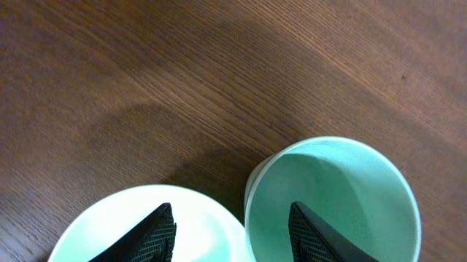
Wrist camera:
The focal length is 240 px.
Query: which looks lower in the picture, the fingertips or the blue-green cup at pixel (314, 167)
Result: The fingertips are lower in the picture.
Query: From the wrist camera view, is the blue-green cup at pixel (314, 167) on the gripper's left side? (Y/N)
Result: N.
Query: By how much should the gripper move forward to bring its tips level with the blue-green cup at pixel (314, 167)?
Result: Looks like 2.9 inches.
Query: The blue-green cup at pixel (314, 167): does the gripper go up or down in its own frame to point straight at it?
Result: It's down in the gripper's frame.
